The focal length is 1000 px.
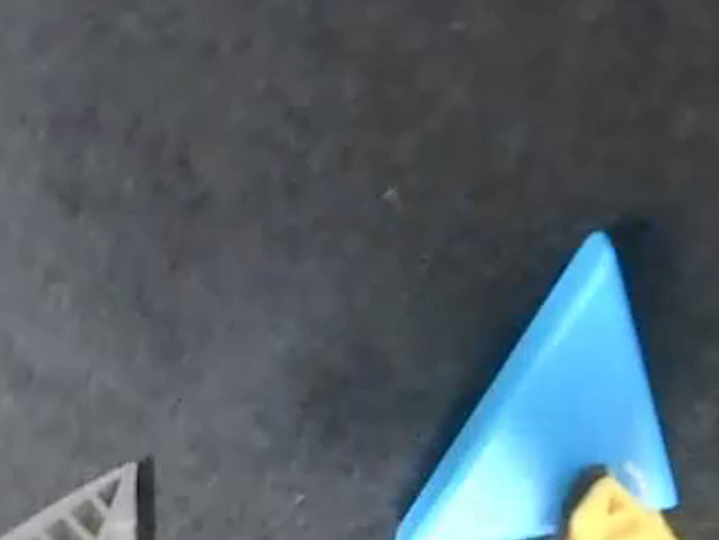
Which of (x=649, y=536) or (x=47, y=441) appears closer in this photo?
(x=649, y=536)

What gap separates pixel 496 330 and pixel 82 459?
5.9 cm

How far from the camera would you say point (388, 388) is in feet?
0.415

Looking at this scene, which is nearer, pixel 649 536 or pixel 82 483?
pixel 649 536

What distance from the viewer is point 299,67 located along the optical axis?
119 millimetres

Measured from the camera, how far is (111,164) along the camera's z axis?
0.124 m

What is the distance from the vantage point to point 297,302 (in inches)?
4.94

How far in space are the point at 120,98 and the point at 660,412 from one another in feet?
0.242

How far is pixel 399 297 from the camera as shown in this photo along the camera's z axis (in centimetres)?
12.4

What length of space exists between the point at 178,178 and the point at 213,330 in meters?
0.020

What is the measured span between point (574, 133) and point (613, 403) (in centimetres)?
3.1

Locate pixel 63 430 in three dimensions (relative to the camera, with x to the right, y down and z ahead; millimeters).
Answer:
(-41, 22, 135)

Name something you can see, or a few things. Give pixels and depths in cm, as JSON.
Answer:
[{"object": "blue triangle", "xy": [536, 423], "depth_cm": 12.1}]

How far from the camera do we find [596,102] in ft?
0.380

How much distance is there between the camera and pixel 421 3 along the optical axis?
0.379ft

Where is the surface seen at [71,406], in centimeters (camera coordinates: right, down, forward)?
(-3.9, 1.9, 13.4)

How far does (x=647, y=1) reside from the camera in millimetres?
113
